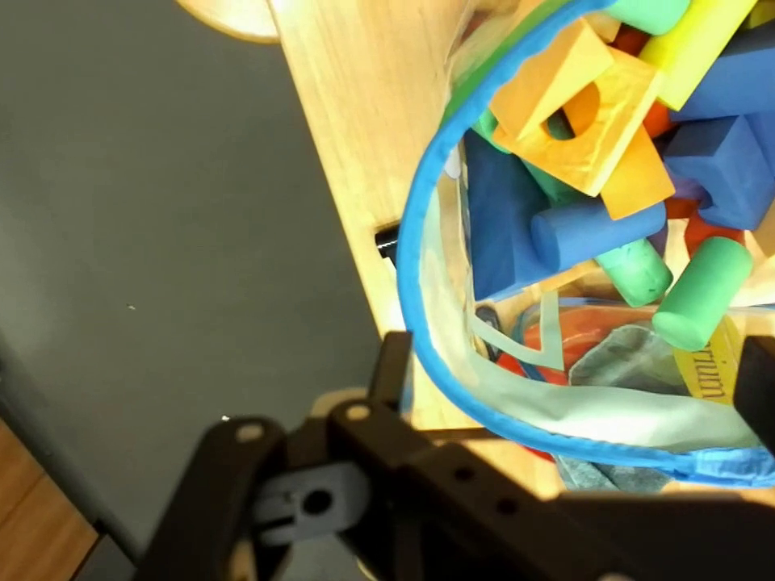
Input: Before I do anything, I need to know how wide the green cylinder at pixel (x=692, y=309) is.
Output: The true width of the green cylinder at pixel (x=692, y=309) is 3.6 cm.
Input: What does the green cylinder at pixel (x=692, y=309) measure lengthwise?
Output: The longest visible dimension of the green cylinder at pixel (x=692, y=309) is 8.3 cm.
